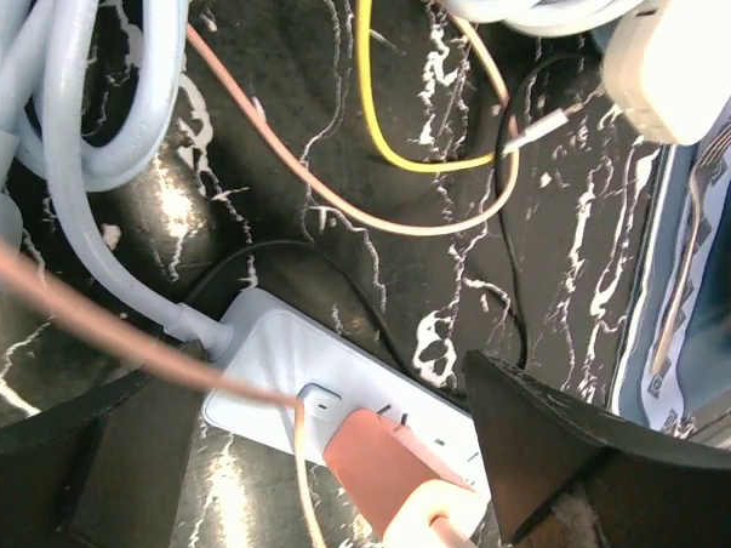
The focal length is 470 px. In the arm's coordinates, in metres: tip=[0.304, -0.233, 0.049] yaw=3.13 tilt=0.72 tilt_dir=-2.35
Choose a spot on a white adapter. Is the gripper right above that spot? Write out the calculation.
White adapter: at (667, 78)
Where the gripper would land: (320, 341)
Error right in the image ≈ 0.126 m
Error up in the image ≈ 0.085 m
Image right, in the arm's axes = (cos(yaw), sin(yaw)) = (cos(3.13), sin(3.13)) = (-1.000, 0.012)
Image up, in the arm's axes = (-sin(yaw), cos(yaw)) = (-0.012, -1.000)
Move = error right × image right + error up × image up = 0.126 × (-1.000, 0.012) + 0.085 × (-0.012, -1.000) = (-0.127, -0.083) m
Goal = tip + move = (0.304, -0.233) + (-0.127, -0.083) = (0.177, -0.316) m
Distance to move = √((-0.127)² + (-0.083)²) = 0.152 m
Lined up (within 0.02 m)? 0.152 ≥ 0.02, so no
